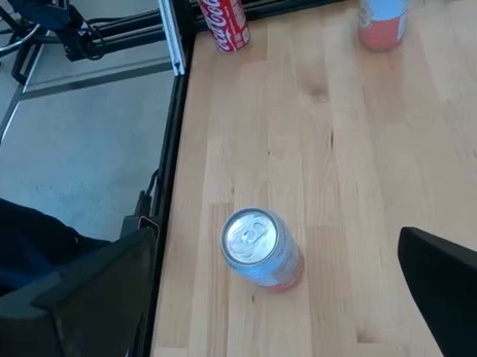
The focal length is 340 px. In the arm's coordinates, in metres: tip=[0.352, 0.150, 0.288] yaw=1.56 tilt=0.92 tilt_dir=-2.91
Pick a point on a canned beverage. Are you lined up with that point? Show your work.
Canned beverage: at (263, 256)
Going straight down, the gripper lands at: (342, 333)
Gap right in the picture ≈ -0.051 m
Gap up in the picture ≈ 0.051 m
Picture right, in the arm's axes = (cos(yaw), sin(yaw)) = (cos(1.56), sin(1.56)) = (0.011, 1.000)
Picture up, in the arm's axes = (-sin(yaw), cos(yaw)) = (-1.000, 0.011)
Move = gap right · picture right + gap up · picture up = -0.051 · (0.011, 1.000) + 0.051 · (-1.000, 0.011) = (-0.052, -0.050) m
New position = tip + move = (0.352, 0.150) + (-0.052, -0.050) = (0.300, 0.100) m
Distance to move = √((-0.052)² + (-0.050)²) = 0.072 m
Lined up (within 0.02 m)? 0.072 ≥ 0.02, so no
